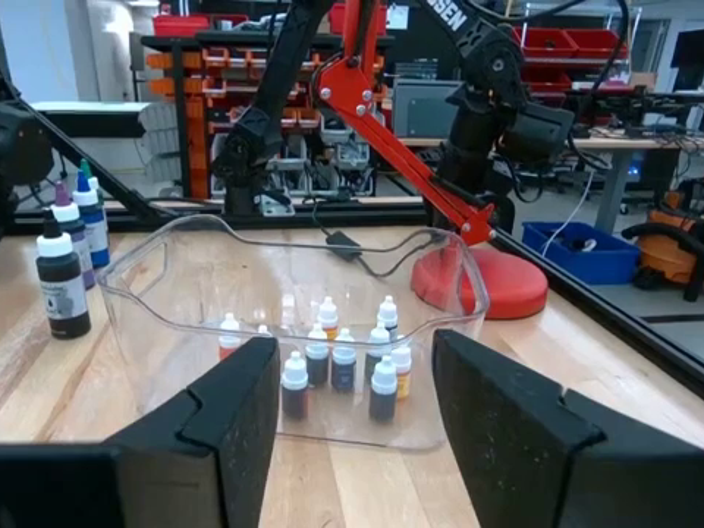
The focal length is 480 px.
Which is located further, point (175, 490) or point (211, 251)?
point (211, 251)

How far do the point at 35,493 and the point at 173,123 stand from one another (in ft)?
10.071

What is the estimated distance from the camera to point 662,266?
9.208 ft

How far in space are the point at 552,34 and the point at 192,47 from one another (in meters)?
3.976

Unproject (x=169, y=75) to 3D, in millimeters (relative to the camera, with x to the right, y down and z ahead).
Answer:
(-978, -1007, 2437)

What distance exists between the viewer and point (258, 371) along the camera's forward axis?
0.259 feet

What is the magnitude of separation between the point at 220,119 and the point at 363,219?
192.9cm

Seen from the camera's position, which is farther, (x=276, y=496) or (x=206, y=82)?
(x=206, y=82)

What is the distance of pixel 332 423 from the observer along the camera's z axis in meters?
0.315

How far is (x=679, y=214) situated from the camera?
2.733m

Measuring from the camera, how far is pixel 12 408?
1.076ft

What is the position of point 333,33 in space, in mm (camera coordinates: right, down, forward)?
(-93, -1104, 2252)

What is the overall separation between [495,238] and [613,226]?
300.6cm

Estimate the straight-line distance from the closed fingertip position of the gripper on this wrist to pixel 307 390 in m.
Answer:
0.207

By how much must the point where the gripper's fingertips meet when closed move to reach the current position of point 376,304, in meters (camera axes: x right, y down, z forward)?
(0.019, 0.017, 0.310)

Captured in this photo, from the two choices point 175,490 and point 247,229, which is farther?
point 247,229

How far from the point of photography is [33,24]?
420.9 centimetres

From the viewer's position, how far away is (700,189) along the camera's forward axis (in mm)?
2709

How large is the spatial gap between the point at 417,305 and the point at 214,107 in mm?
2323

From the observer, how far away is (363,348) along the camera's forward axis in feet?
0.924

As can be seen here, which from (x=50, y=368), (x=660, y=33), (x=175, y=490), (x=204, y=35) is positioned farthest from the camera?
(x=660, y=33)

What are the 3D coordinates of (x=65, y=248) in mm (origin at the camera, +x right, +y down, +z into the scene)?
(-258, -14, 401)

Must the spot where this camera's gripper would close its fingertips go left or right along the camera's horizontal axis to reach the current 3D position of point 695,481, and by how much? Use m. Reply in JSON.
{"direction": "right", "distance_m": 0.030}

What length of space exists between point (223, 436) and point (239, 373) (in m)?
0.020

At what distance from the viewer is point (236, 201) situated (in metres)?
0.723

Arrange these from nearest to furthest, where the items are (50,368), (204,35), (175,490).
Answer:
1. (175,490)
2. (50,368)
3. (204,35)

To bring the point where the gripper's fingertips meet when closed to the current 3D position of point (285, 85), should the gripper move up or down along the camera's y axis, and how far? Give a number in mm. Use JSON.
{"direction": "up", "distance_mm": 271}
